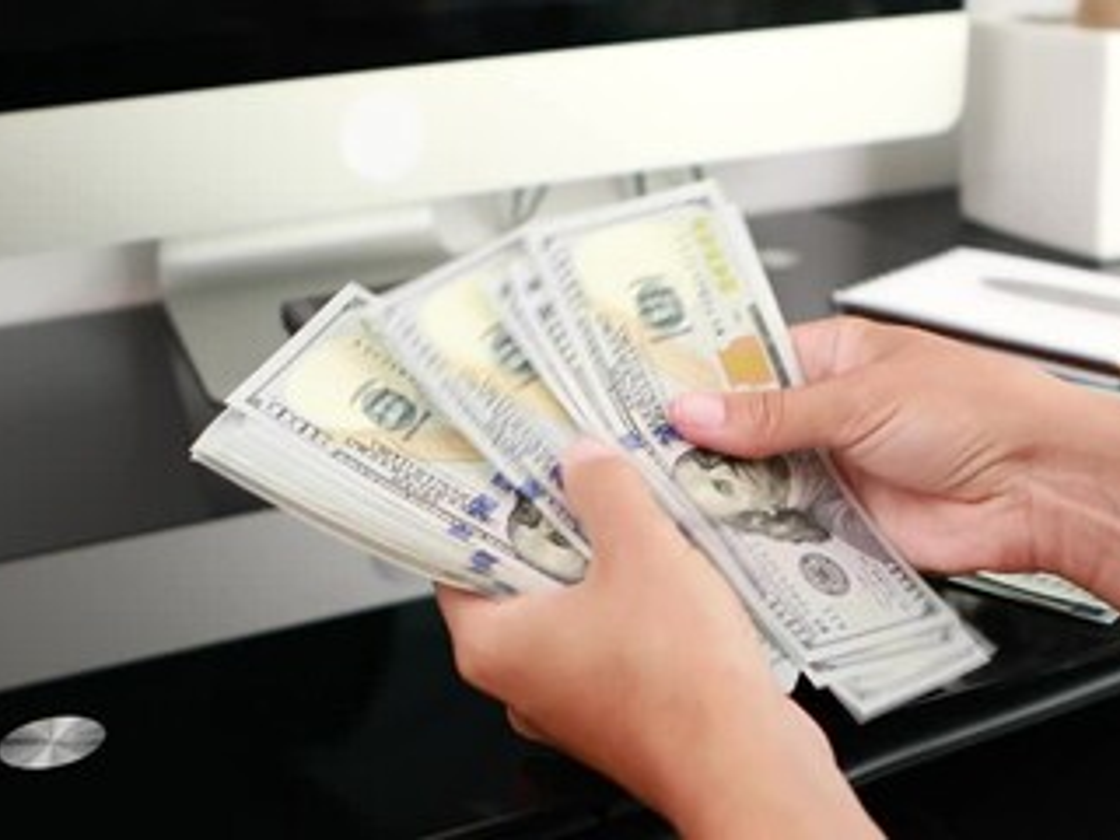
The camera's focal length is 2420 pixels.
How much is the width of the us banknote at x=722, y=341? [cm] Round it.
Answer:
6cm or so.
